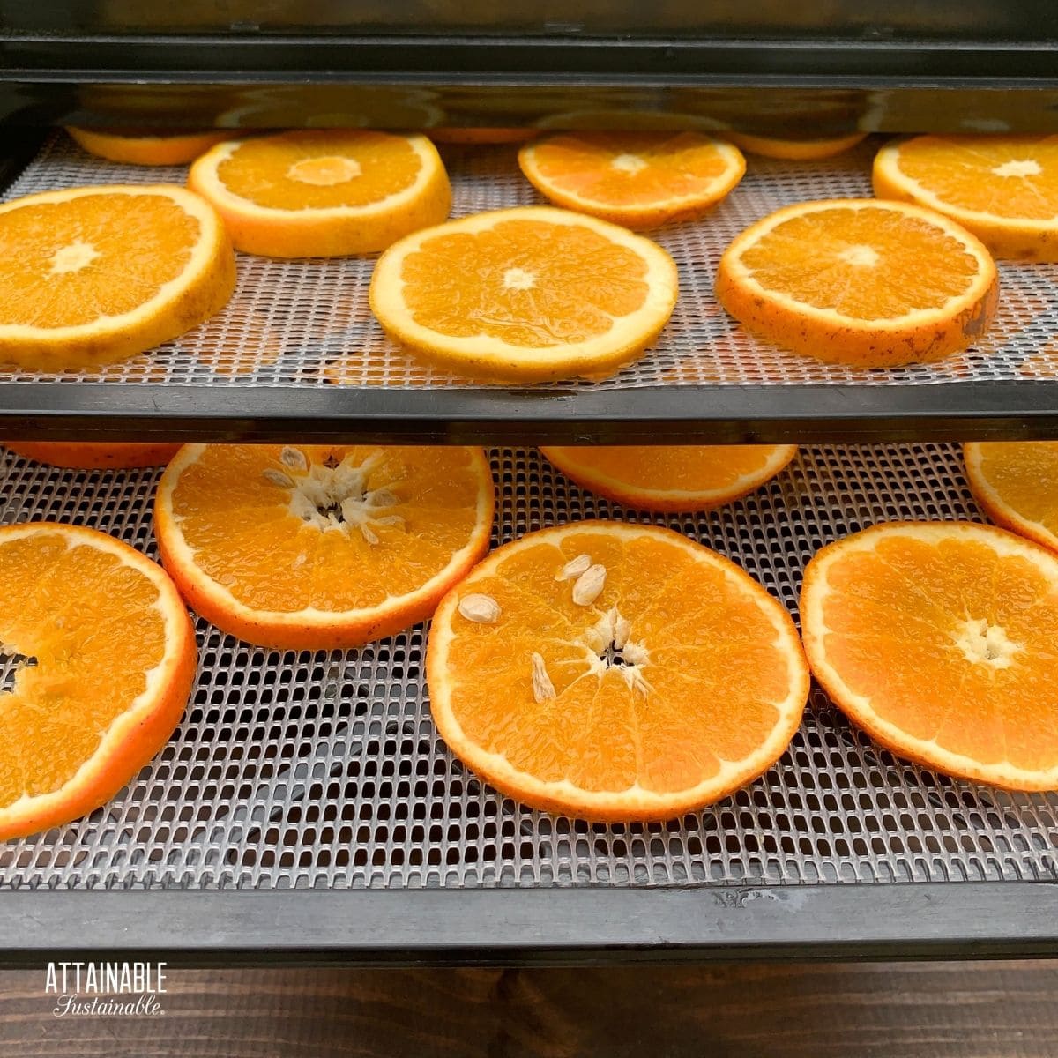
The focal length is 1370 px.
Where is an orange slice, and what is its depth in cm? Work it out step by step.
Location: (614, 674)
Edges: (427, 655), (808, 689)
Apparent span = sqrt((808 - 427)^2 + (689 - 655)^2) = 383 px
Physical span: about 7.2 cm
Distance = focal length * physical span / apparent span = 1370 * 7.2 / 383 = 25.8 cm
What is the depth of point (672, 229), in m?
0.303
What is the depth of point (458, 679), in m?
0.256
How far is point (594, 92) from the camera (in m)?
0.287
